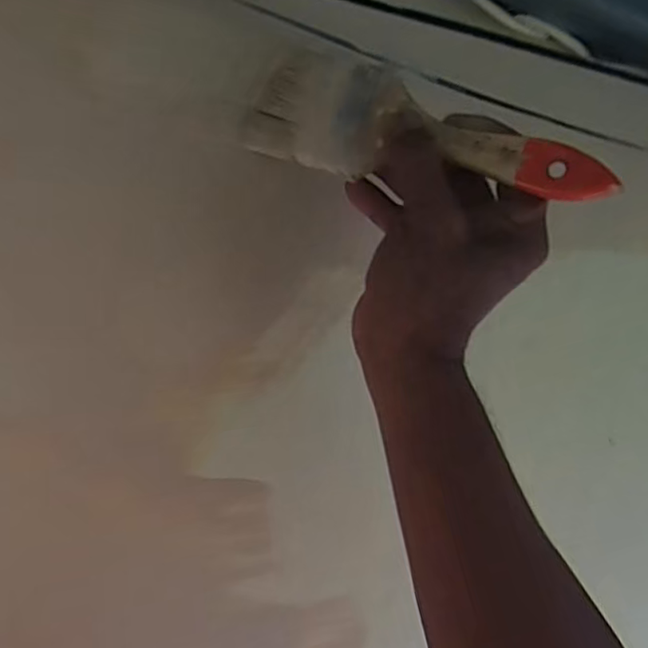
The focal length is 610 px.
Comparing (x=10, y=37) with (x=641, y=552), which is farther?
(x=641, y=552)

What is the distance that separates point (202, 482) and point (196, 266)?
0.14 meters

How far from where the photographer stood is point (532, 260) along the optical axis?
0.31m

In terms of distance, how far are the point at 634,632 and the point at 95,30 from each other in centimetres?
116.2

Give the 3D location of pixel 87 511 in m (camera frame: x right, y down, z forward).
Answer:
(-0.140, 0.111, 0.362)

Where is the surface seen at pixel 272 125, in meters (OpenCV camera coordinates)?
(-0.030, -0.116, 0.360)

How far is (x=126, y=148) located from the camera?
1.169 ft

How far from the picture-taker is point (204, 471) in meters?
0.38

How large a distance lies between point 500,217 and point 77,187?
9.30 inches

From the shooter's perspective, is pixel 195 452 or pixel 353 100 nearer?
pixel 353 100

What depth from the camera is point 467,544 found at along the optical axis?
29.5 cm

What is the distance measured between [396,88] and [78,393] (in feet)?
0.83

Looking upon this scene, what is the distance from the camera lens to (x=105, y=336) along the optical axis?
0.37 meters

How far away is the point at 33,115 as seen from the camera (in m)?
0.34

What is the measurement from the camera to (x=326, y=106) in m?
0.34

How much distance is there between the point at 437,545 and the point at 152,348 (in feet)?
0.67

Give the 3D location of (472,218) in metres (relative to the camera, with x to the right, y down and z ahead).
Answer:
(0.072, -0.051, 0.298)

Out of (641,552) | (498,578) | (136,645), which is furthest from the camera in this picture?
(641,552)

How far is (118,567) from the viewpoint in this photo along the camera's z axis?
14.28 inches

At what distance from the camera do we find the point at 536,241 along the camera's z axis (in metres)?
0.30

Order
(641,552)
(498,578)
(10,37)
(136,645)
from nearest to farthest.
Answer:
1. (498,578)
2. (10,37)
3. (136,645)
4. (641,552)

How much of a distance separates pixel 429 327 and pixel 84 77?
0.766 ft

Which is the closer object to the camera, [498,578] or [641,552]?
[498,578]
